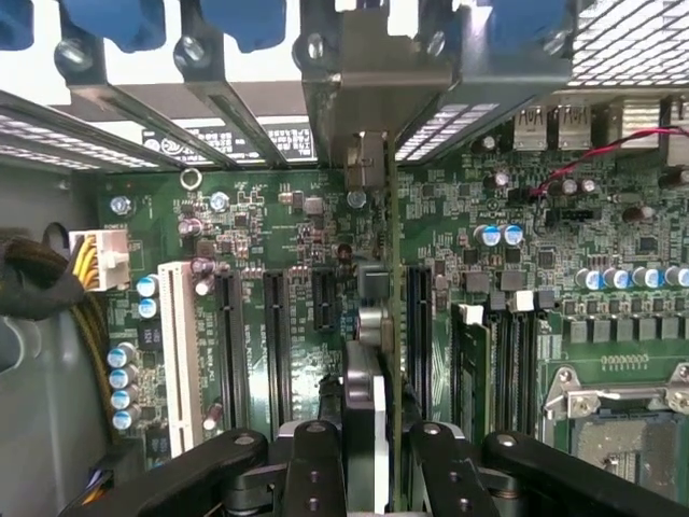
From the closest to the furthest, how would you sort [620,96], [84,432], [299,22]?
[299,22] → [620,96] → [84,432]

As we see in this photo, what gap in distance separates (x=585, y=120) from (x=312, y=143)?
11.1 centimetres

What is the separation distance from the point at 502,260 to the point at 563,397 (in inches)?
2.76

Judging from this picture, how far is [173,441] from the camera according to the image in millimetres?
176

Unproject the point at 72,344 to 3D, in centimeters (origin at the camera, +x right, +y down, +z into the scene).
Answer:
(-11.0, 3.3, 17.0)

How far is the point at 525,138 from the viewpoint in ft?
0.54

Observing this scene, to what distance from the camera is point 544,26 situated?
0.06 m

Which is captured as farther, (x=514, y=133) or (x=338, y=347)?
(x=338, y=347)

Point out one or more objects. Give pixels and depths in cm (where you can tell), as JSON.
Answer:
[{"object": "processor socket", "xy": [630, 431], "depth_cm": 19.2}, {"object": "gpu", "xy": [389, 323]}, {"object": "motherboard", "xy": [560, 269], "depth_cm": 18.7}]

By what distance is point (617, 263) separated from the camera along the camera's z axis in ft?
0.61

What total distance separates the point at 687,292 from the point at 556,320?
62mm

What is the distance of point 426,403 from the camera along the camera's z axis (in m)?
0.18

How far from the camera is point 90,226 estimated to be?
0.18 metres

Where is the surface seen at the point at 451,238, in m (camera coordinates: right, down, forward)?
(0.047, -0.011, 0.184)

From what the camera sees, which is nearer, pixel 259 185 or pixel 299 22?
pixel 299 22

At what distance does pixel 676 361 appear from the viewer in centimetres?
19.1

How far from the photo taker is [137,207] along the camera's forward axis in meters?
0.18

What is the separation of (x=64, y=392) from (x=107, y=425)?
0.03 metres
